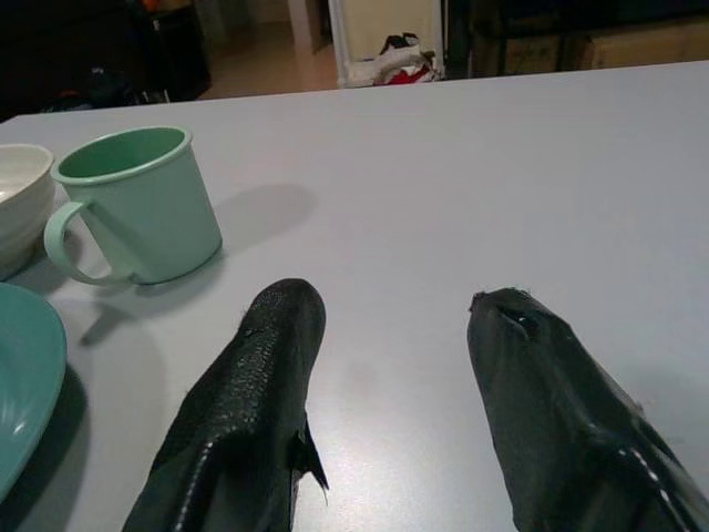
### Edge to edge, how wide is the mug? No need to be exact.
approximately 99 mm

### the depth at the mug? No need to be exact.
approximately 276 mm

